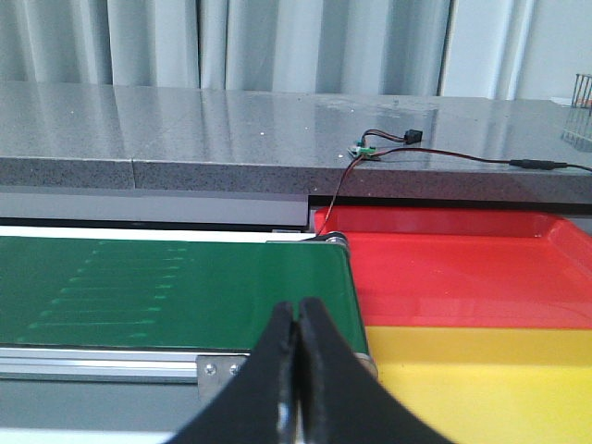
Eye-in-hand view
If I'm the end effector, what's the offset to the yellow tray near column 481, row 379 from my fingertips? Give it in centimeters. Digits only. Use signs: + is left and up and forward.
[-14.4, -18.1, 19.7]
